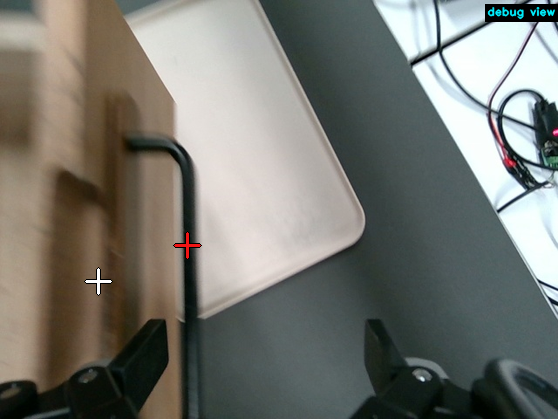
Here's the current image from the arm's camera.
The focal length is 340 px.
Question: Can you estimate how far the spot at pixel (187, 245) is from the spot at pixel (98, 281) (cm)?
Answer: Somewhere around 5.2 cm.

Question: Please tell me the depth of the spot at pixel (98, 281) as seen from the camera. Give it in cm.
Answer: The spot at pixel (98, 281) sits about 14.7 cm away.

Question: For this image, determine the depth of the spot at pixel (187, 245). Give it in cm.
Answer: It's 19.0 cm away.

